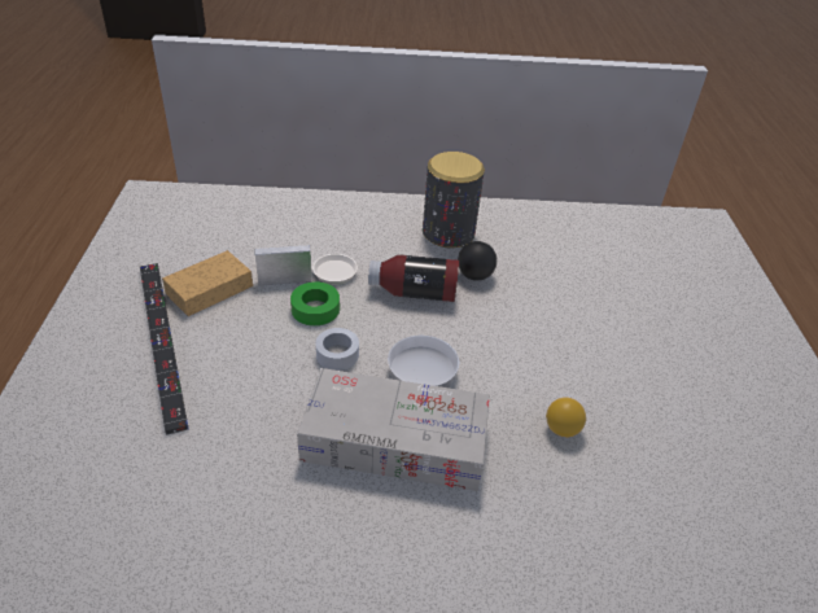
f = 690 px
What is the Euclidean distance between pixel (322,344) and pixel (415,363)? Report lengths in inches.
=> 4.1
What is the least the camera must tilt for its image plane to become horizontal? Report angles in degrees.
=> 49
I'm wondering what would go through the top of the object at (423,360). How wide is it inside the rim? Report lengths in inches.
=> 2.9
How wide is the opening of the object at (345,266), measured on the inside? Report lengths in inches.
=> 2.1
